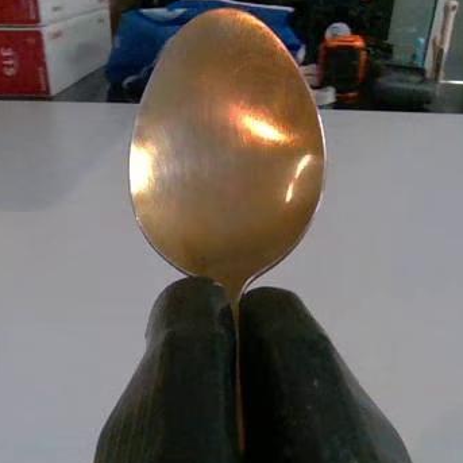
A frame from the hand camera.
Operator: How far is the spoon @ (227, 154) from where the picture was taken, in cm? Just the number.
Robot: 11.6
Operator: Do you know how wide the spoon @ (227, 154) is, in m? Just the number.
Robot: 0.047
